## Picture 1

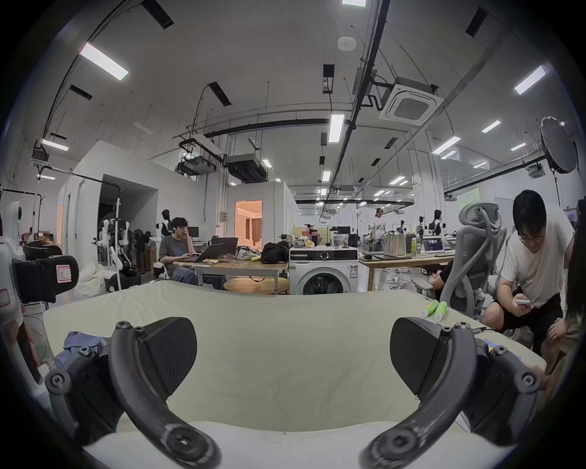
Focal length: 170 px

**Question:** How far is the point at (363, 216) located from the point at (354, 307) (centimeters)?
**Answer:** 772.7 cm

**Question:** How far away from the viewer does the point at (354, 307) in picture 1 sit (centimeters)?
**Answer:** 84.2 cm

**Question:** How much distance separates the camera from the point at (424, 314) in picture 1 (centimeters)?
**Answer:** 60.0 cm

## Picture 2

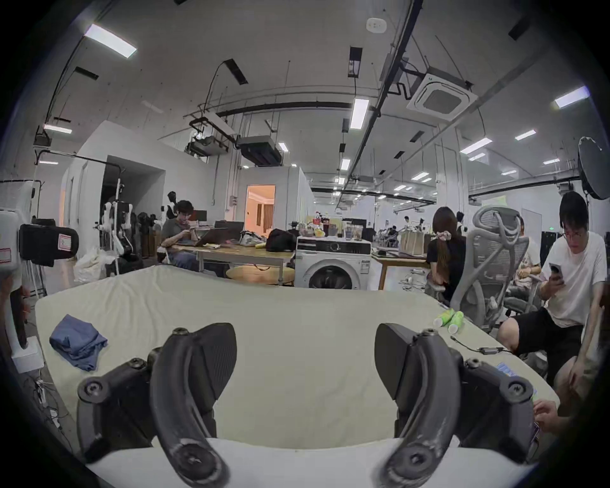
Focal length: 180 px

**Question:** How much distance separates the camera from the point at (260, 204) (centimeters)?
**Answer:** 651.3 cm

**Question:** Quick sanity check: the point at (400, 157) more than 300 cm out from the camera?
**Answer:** yes

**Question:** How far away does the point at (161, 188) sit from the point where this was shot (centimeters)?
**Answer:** 378.8 cm

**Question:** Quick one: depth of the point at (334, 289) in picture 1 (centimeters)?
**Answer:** 144.9 cm

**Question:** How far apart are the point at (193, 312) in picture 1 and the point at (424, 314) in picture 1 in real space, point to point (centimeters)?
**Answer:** 111.7 cm

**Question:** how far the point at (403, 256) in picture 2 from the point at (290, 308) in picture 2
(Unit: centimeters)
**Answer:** 104.9 cm

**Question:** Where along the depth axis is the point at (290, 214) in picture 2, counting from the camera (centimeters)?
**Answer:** 634.8 cm

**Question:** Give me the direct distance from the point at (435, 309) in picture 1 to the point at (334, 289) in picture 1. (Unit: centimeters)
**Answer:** 90.9 cm

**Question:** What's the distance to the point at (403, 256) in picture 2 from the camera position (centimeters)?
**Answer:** 133.2 cm

